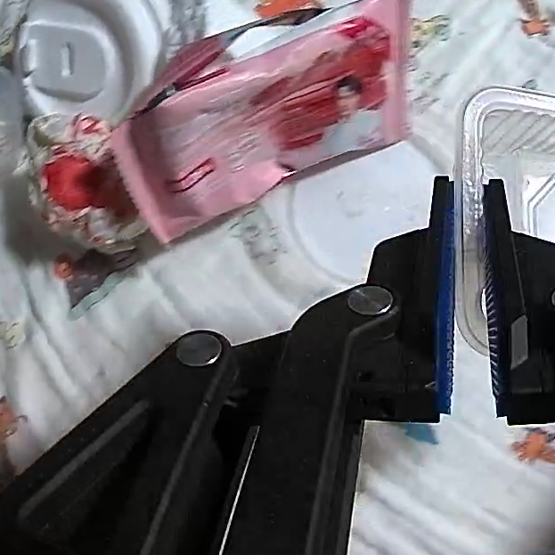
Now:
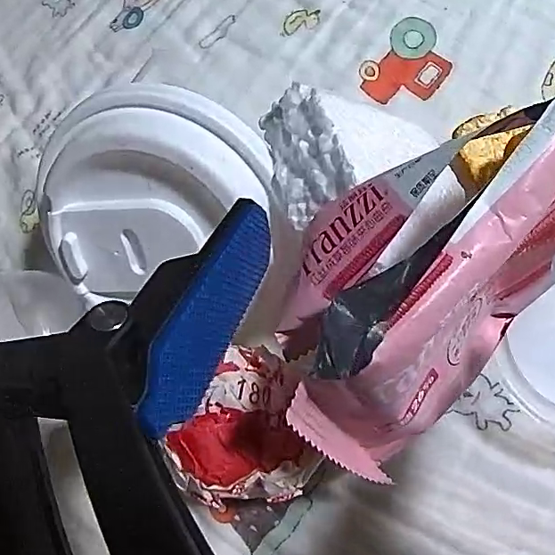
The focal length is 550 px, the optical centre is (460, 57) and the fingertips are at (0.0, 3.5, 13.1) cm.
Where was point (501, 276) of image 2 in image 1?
[279, 123]
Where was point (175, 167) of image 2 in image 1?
[109, 7]
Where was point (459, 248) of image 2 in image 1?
[234, 68]
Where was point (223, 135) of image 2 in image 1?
out of view
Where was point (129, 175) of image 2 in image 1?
[79, 8]
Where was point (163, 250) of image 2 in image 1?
[86, 63]
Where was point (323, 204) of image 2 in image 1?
[185, 45]
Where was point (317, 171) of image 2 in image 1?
[189, 28]
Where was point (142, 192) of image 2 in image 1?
[84, 21]
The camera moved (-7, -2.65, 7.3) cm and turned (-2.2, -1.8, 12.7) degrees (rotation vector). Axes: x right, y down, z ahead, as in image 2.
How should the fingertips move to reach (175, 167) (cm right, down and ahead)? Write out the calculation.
Match in image 1: (109, 7)
Lens distortion: noticeable, but triangulation still works here
Corrected for the turn = (109, 7) rotated by (2.2, 1.8, -12.7) degrees = (128, 62)
Disparity in y = 62 - 167 = -105 px
Pixels from centre = 62 - 57 = 5 px
Depth = (focal length * move down - pixels from centre * move ahead) / disparity = (550 * (-2.65) - 5 * 7.3) / (-105) = (-1457.5 - 36.5) / (-105) = -1494 / (-105) = 14.2 cm
Right of the camera ≈ -8.2 cm
Down from the camera ≈ 3.2 cm
Offset = (right, down, depth) - fingertips = (-8.2, 3.2, 14.2) - (0.0, 3.5, 13.1) = (-8.2, -0.3, 1.1) cm
Between the fingers? no
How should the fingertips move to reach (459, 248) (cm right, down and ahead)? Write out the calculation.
Match in image 1: (234, 68)
Lens distortion: too large to triangulate
Depth by eye ≈ 10.9 cm
Right of the camera ≈ 0.0 cm
Down from the camera ≈ 4.0 cm
Offset = (right, down, depth) - fingertips = (0.0, 4.0, 10.9) - (0.0, 3.5, 13.1) = (0.0, 0.5, -2.2) cm
Between the fingers? yes
